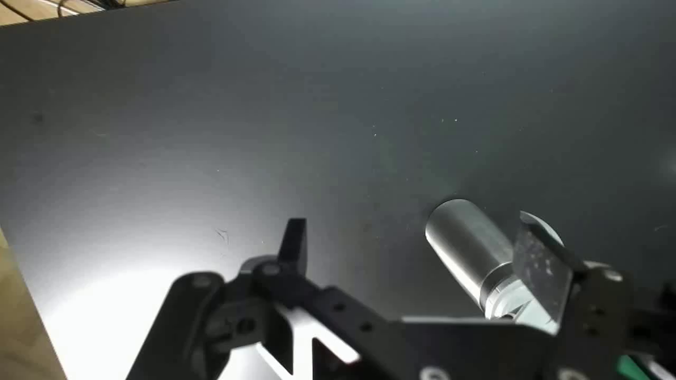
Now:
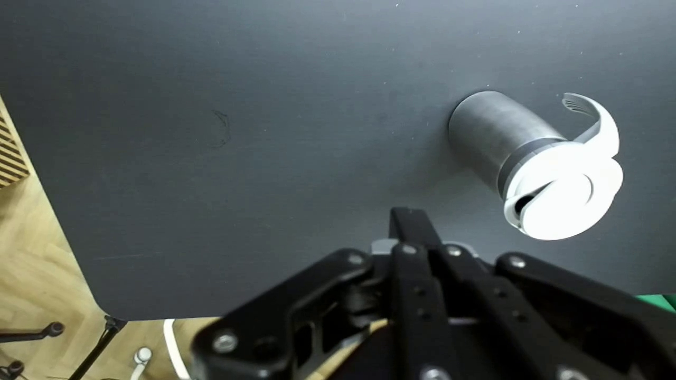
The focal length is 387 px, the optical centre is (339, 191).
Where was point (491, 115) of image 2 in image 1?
[464, 231]
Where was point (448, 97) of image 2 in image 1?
[425, 203]
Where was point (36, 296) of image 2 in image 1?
out of view
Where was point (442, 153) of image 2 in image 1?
[422, 251]
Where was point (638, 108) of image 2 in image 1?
[578, 205]
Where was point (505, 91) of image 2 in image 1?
[470, 197]
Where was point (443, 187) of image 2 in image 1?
[425, 279]
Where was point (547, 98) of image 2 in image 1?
[505, 201]
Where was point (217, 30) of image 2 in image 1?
[218, 161]
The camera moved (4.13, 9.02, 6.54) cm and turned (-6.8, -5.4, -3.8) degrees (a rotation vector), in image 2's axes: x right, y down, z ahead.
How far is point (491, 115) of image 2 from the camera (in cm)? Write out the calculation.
Match in image 1: (464, 231)
Lens distortion: small
Corrected for the turn = (464, 231) rotated by (6.8, 5.4, 3.8) degrees = (503, 195)
Parallax in y = 195 - 115 = 80 px
Pixels from centre = 195 - 191 = 4 px
Depth = (focal length × move down - pixels from centre × move ahead) / parallax = (387 × 9.02 - 4 × 6.54) / 80 = (3490.74 - 26.16) / 80 = 3464.58 / 80 = 43.3 cm
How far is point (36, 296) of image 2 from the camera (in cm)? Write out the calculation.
Match in image 1: out of view, so can't triangulate
Depth ≈ 172.2 cm
